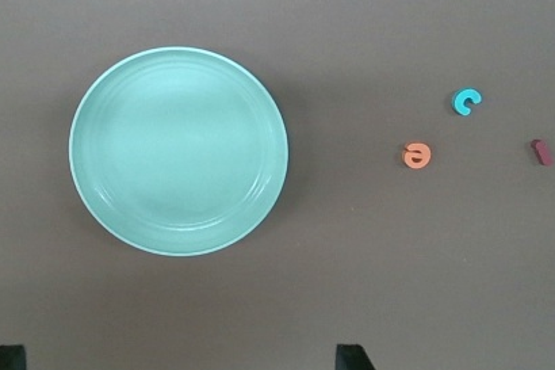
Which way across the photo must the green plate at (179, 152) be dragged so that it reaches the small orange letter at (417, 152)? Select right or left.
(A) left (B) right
B
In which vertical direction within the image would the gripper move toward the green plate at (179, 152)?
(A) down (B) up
B
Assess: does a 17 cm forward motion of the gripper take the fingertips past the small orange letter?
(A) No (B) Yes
A
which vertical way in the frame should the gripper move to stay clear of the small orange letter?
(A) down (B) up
A
